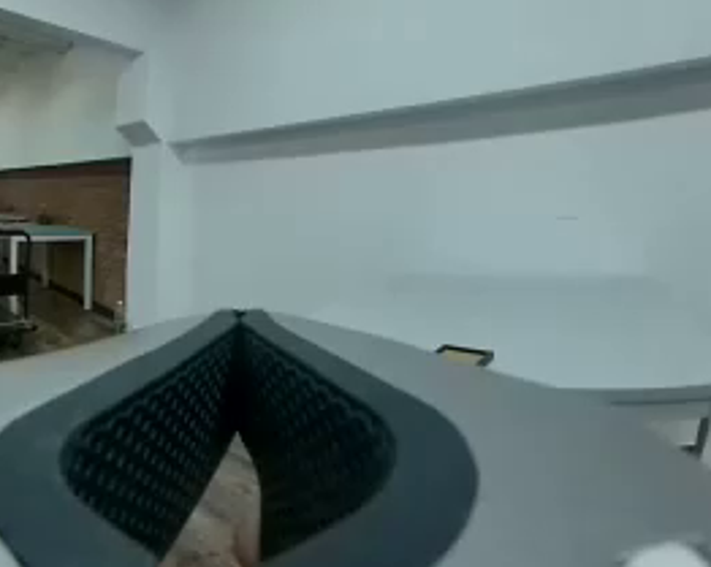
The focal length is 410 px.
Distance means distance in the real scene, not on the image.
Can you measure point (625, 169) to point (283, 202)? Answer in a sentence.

That's roughly 1.5 metres.

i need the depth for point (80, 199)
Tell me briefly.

3.3 metres.

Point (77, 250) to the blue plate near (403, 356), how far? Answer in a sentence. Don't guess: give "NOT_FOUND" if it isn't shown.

NOT_FOUND

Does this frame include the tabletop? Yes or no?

Yes

